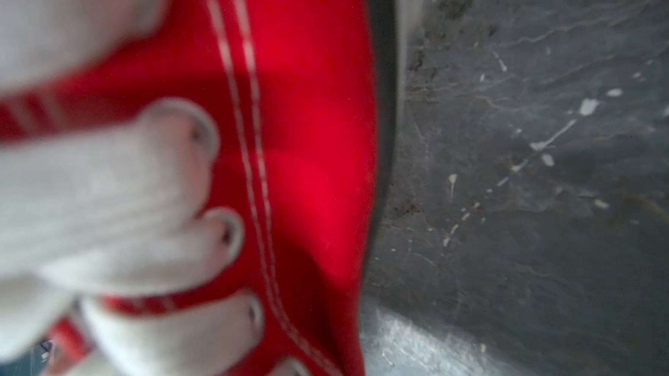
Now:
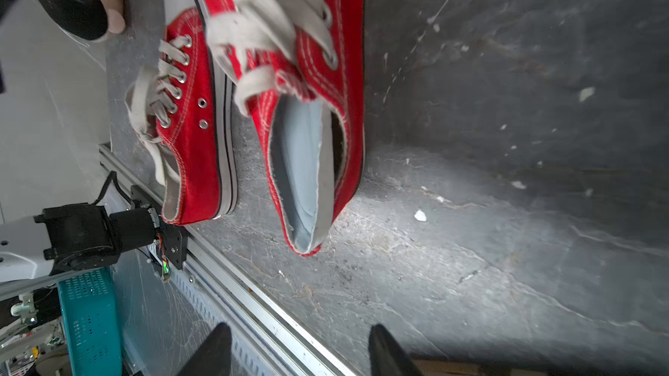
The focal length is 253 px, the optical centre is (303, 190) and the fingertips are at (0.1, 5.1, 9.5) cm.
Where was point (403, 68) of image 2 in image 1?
[483, 204]
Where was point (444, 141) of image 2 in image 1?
[556, 337]
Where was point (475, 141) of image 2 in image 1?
[613, 355]
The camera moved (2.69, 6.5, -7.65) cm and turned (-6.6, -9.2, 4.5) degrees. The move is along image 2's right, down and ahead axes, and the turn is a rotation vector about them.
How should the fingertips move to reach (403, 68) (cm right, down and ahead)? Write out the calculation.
Same point in image 1: (483, 204)
Lens distortion: small
Corrected for the turn = (483, 204) rotated by (6.6, 9.2, -4.5) degrees = (553, 157)
Disparity in x = 553 - 403 = 150 px
Pixels from centre = 553 - 303 = 250 px
Depth = (focal length * move right - pixels from centre * move ahead) / disparity = (253 * 2.69 - 250 * (-7.65)) / 150 = (680.57 - (-1912.5)) / 150 = 2593.07 / 150 = 17.3 cm
Right of the camera ~ 6.9 cm
Down from the camera ~ -7.8 cm
From the fingertips = (right, down, depth) - fingertips = (6.9, -7.8, 17.3) - (0.1, 5.1, 9.5) = (6.8, -12.9, 7.8) cm
Would closing now pinch that exact spot? no
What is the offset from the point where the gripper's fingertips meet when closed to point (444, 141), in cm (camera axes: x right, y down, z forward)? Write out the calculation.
Same point in image 1: (556, 337)
Lens distortion: small
Corrected for the turn = (556, 337) rotated by (6.6, 9.2, -4.5) degrees = (645, 301)
Disparity in x = 645 - 444 = 201 px
Pixels from centre = 645 - 303 = 342 px
Depth = (focal length * move right - pixels from centre * move ahead) / disparity = (253 * 2.69 - 342 * (-7.65)) / 201 = (680.57 - (-2616.3)) / 201 = 3296.87 / 201 = 16.4 cm
Right of the camera ~ 9.2 cm
Down from the camera ~ -3.0 cm
From the fingertips = (right, down, depth) - fingertips = (9.2, -3.0, 16.4) - (0.1, 5.1, 9.5) = (9.1, -8.1, 6.9) cm
Would closing now pinch that exact spot? no
